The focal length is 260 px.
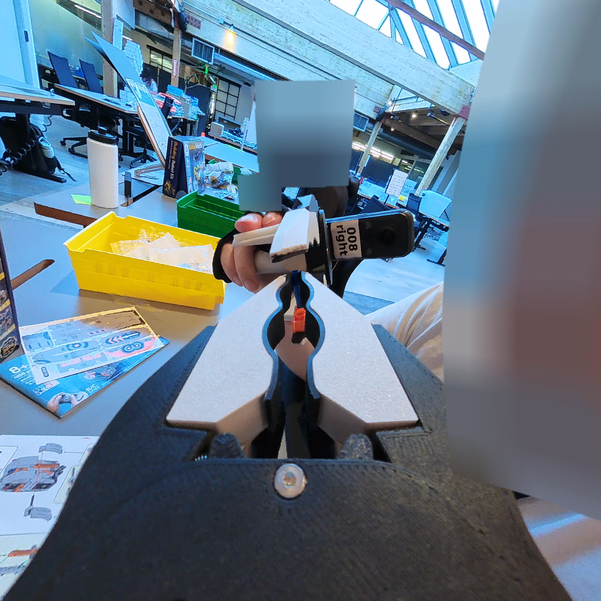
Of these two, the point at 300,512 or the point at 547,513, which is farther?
the point at 547,513

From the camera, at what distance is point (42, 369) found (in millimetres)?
364

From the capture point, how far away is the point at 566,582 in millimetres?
206

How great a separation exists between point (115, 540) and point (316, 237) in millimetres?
176

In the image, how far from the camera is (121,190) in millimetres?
1000

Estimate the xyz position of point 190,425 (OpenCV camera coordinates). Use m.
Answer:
(-0.027, 0.031, 0.064)

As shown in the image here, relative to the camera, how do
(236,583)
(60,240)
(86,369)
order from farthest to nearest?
1. (60,240)
2. (86,369)
3. (236,583)

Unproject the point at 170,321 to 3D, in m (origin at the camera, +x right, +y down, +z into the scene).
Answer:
(-0.268, 0.043, 0.534)

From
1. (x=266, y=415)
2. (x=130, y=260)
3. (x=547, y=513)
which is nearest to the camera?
(x=266, y=415)

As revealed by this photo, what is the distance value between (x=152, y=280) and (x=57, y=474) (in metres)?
0.343

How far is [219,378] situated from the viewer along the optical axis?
0.075 meters

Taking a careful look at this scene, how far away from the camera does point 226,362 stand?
0.265 ft

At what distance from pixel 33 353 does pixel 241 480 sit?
506 mm

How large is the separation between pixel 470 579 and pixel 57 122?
262.45 inches

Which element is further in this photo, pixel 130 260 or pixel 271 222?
pixel 130 260

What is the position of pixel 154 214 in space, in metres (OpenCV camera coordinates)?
(-0.519, -0.308, 0.917)

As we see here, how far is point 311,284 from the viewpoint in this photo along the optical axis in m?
0.120

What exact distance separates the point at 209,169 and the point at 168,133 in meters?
0.278

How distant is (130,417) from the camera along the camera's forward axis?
0.065 metres

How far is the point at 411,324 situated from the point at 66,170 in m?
4.139

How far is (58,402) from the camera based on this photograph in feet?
1.112

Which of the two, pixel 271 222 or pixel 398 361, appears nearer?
pixel 398 361

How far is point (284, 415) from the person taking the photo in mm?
435
